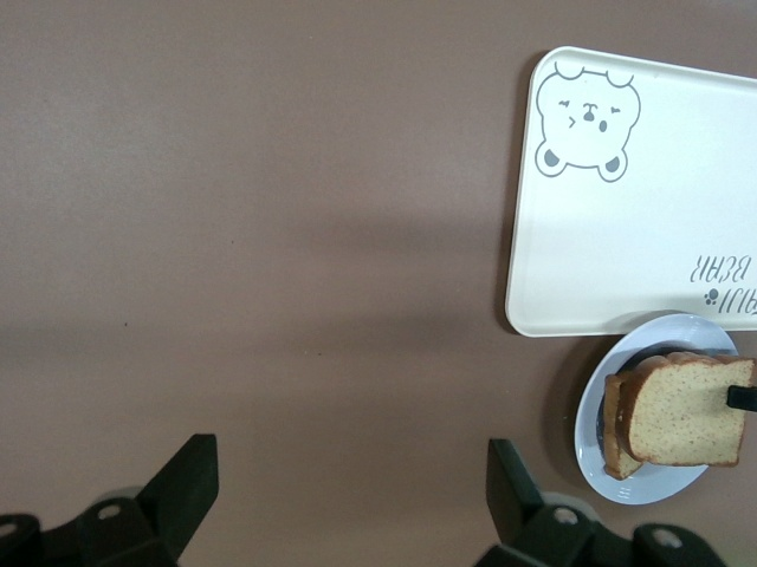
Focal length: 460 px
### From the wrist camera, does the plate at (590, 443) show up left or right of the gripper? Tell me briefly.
From what I can see, right.

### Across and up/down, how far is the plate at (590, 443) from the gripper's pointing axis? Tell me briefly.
Shift 0.23 m right and 0.13 m down.

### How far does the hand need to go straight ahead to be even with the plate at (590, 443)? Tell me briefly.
0.30 m forward.

